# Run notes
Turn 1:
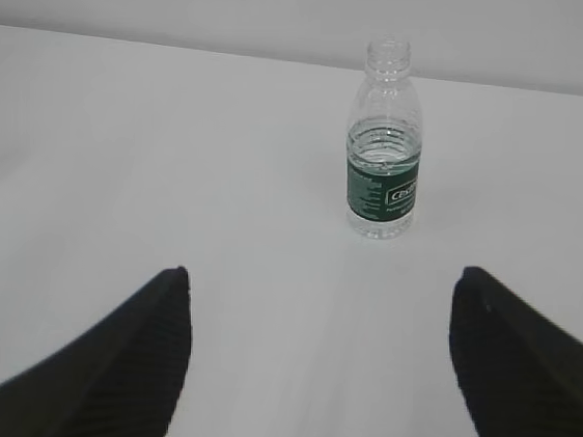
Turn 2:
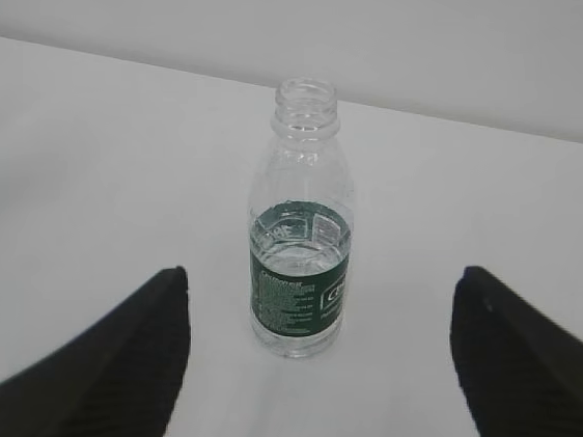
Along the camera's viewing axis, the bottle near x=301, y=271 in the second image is 27.1 cm out.
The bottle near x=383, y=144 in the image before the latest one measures 5.7 cm across.
